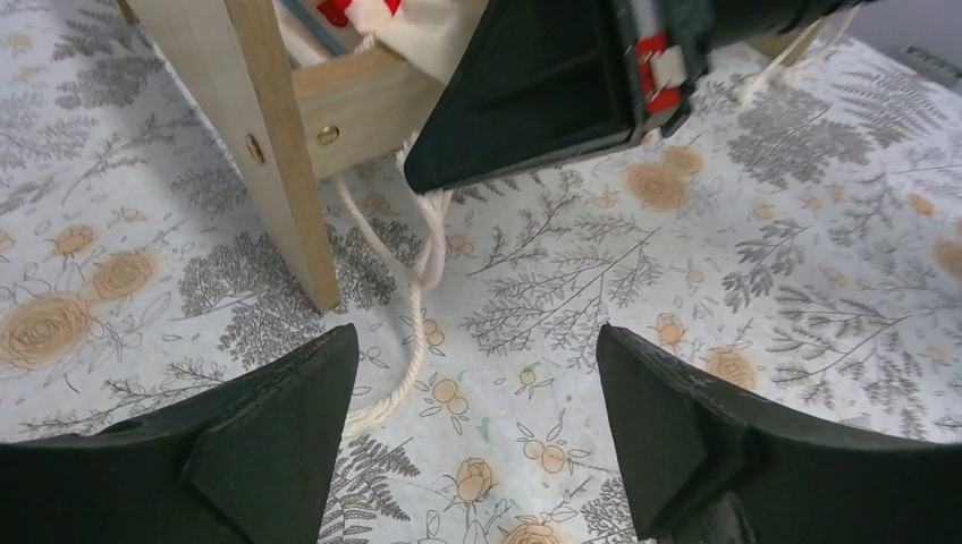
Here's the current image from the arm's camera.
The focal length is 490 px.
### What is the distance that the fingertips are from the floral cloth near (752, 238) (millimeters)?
261

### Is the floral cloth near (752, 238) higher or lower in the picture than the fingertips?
higher

